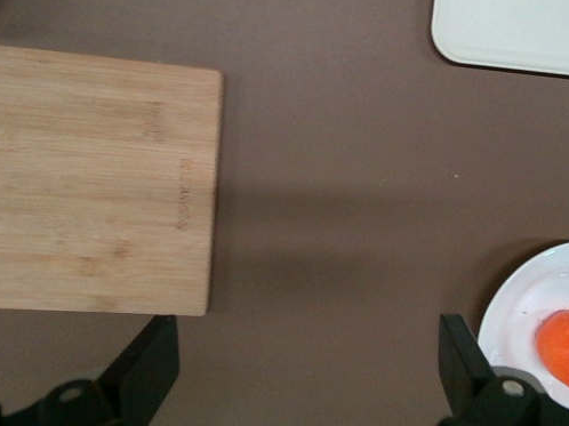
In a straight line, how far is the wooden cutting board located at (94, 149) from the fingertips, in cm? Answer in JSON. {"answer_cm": 31.9}
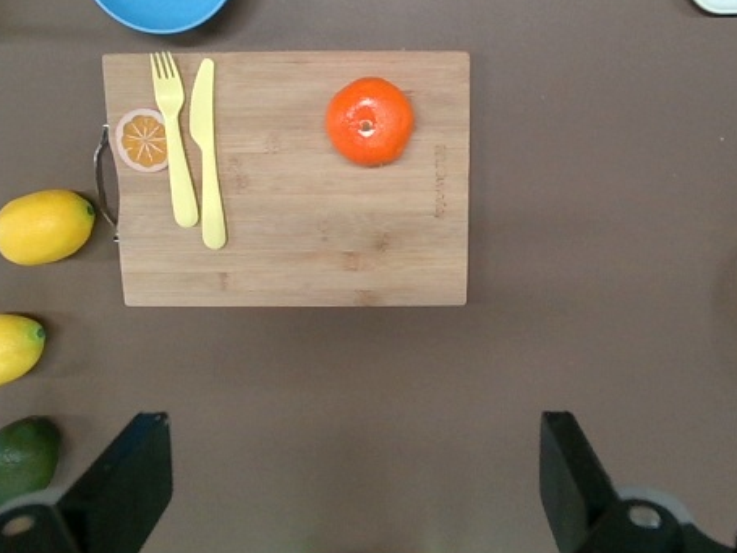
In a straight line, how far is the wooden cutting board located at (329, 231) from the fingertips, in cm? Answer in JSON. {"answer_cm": 42.6}
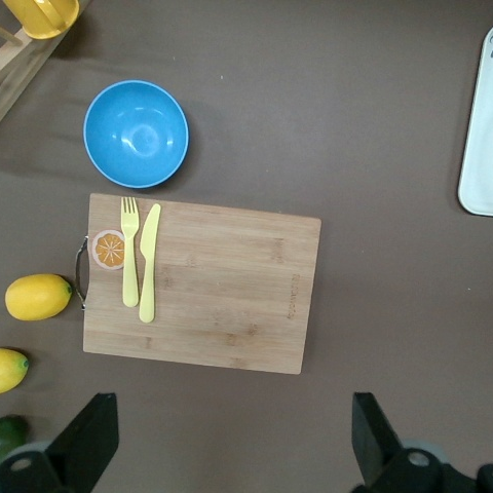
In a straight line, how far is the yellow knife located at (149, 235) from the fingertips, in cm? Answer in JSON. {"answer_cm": 43.3}
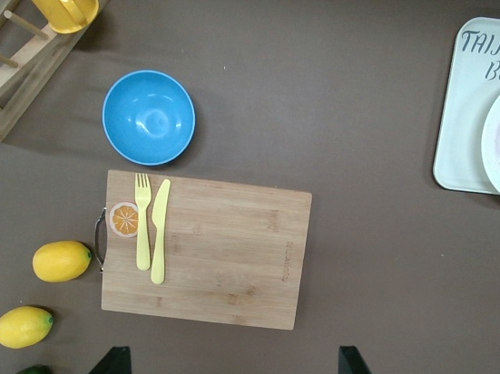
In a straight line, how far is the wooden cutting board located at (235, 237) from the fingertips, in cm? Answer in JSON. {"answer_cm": 41.2}
